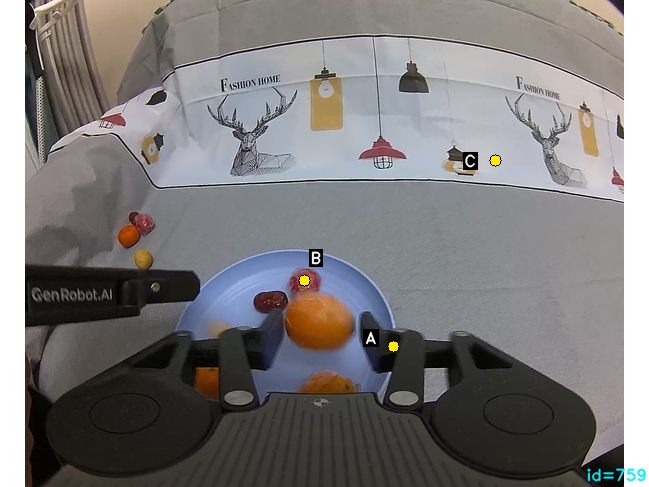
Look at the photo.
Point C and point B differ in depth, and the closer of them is point B.
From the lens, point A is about 9 centimeters away.
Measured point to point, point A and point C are 49 centimeters apart.
